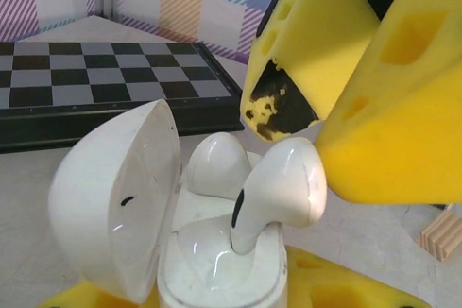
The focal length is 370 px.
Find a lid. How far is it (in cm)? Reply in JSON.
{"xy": [114, 188], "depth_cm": 5.2}
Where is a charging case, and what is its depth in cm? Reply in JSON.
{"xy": [129, 222], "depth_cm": 5.6}
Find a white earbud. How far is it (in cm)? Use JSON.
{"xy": [284, 189], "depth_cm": 5.7}
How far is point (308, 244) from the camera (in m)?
0.333
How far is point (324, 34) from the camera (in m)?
0.116
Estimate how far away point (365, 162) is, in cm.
6.5
